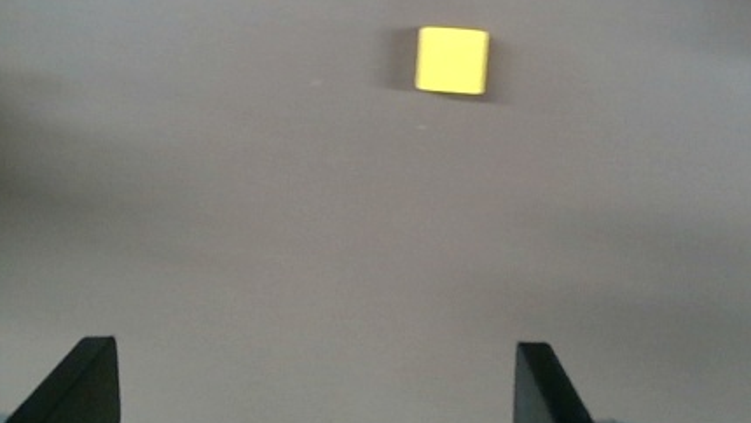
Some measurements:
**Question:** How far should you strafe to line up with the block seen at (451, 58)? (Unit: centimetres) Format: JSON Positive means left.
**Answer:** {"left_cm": -8.1}

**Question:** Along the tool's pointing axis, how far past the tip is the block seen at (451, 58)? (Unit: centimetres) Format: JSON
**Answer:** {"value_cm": 38.3}

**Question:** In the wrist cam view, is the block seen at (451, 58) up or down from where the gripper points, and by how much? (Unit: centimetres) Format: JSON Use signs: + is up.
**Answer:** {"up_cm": 5.9}

